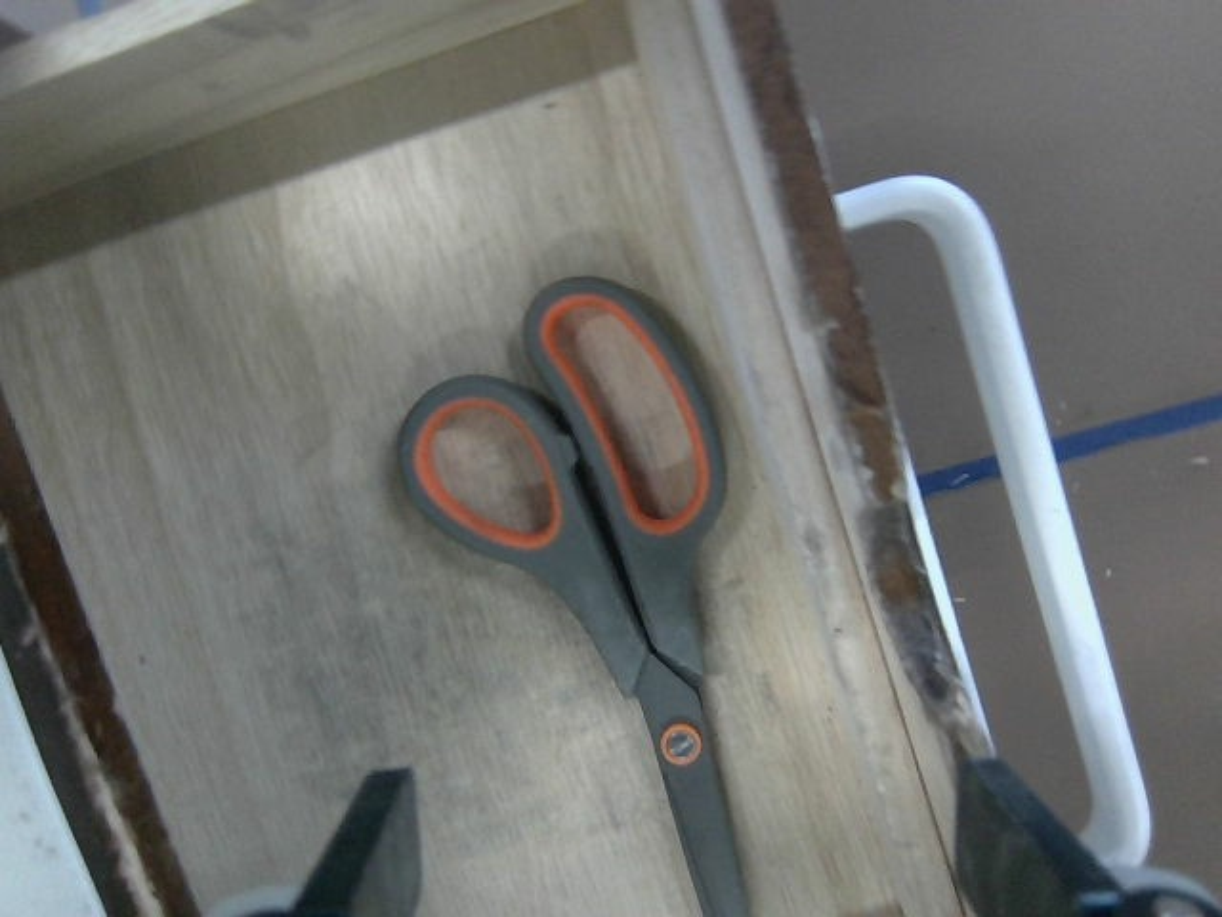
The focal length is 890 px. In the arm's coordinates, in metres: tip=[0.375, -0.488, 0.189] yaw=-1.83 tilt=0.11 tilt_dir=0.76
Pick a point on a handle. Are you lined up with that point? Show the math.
Handle: pixel (621, 383)
Going straight down, the gripper lands at: (688, 675)
Error right in the picture ≈ -0.016 m
Error up in the picture ≈ 0.074 m
Picture right, in the arm's axes = (cos(yaw), sin(yaw)) = (cos(-1.83), sin(-1.83)) = (-0.256, -0.967)
Picture up, in the arm's axes = (-sin(yaw), cos(yaw)) = (0.967, -0.256)
Move = error right × picture right + error up × picture up = -0.016 × (-0.256, -0.967) + 0.074 × (0.967, -0.256) = (0.076, -0.003) m
Target = tip + move = (0.375, -0.488) + (0.076, -0.003) = (0.451, -0.491) m
Length of the move = √(0.076² + (-0.003)²) = 0.076 m
Lined up (within 0.02 m)? 0.076 ≥ 0.02, so no
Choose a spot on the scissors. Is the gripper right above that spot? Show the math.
Scissors: pixel (608, 543)
Going straight down, the gripper lands at: (688, 675)
Error right in the picture ≈ -0.019 m
Error up in the picture ≈ 0.033 m
Picture right, in the arm's axes = (cos(yaw), sin(yaw)) = (cos(-1.83), sin(-1.83)) = (-0.256, -0.967)
Picture up, in the arm's axes = (-sin(yaw), cos(yaw)) = (0.967, -0.256)
Move = error right × picture right + error up × picture up = -0.019 × (-0.256, -0.967) + 0.033 × (0.967, -0.256) = (0.037, 0.010) m
Target = tip + move = (0.375, -0.488) + (0.037, 0.010) = (0.412, -0.478) m
Length of the move = √(0.037² + 0.010²) = 0.038 m
Lined up (within 0.02 m)? 0.038 ≥ 0.02, so no
